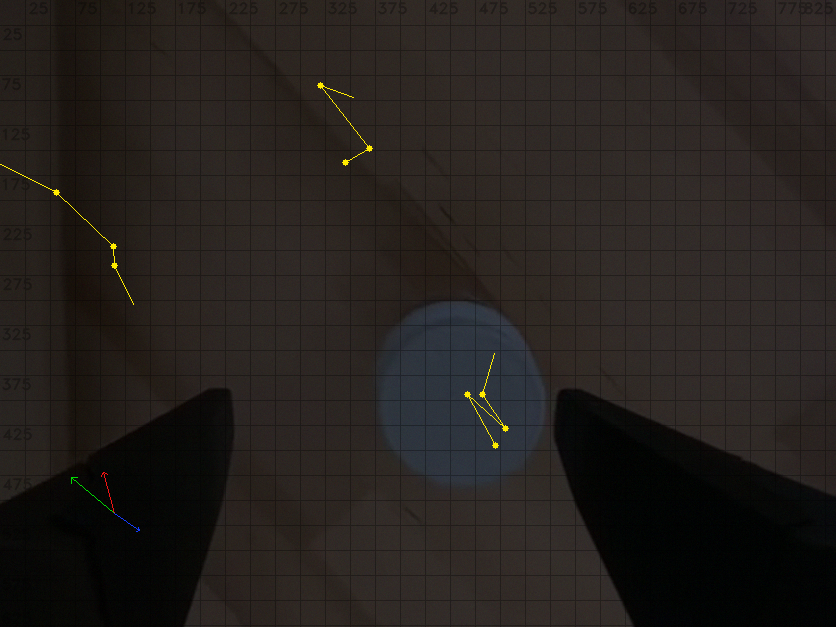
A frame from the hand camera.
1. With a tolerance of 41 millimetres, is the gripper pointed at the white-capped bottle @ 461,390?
yes
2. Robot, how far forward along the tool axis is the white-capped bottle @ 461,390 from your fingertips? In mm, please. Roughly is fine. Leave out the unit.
35
